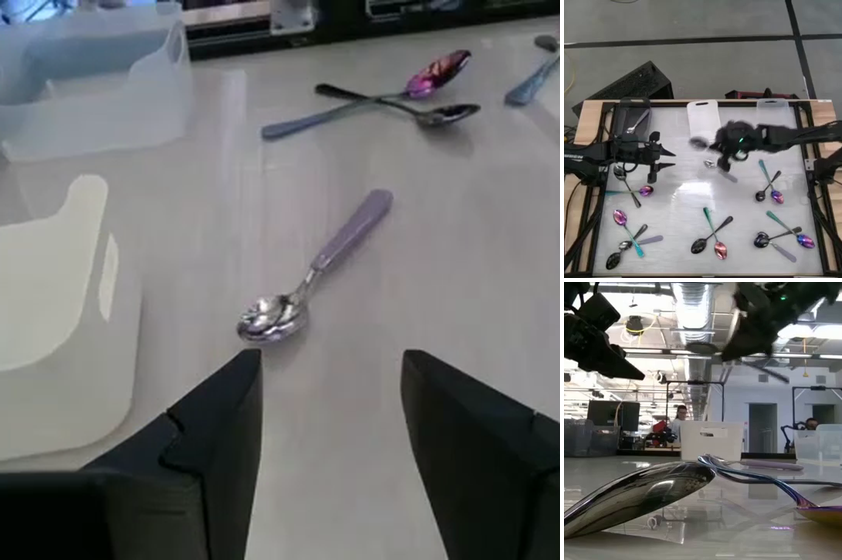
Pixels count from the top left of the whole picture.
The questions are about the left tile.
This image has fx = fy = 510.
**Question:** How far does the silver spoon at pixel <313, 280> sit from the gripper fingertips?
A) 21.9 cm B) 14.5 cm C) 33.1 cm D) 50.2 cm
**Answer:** A

